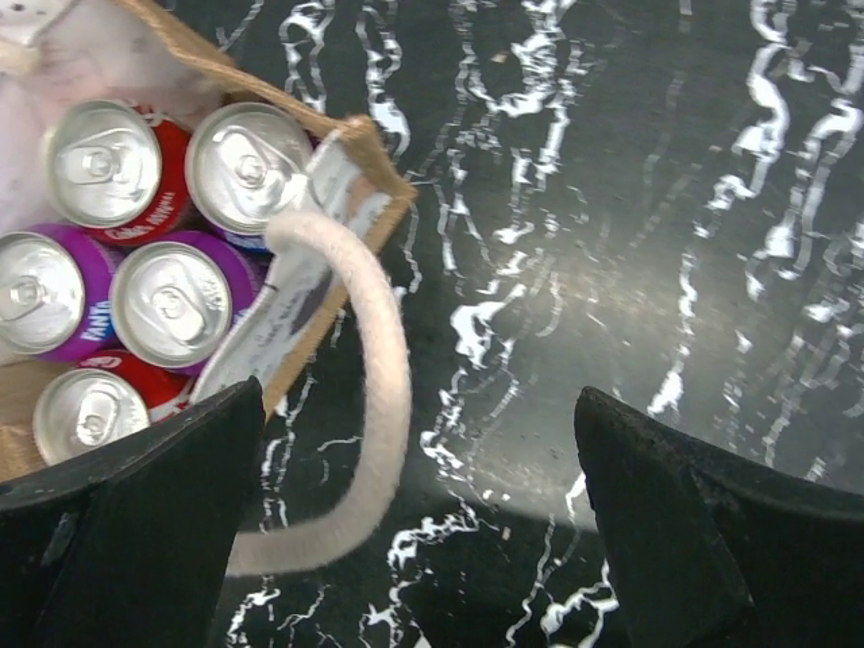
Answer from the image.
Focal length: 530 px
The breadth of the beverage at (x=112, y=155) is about 59 millimeters.
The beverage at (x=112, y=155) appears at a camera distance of 223 millimeters.
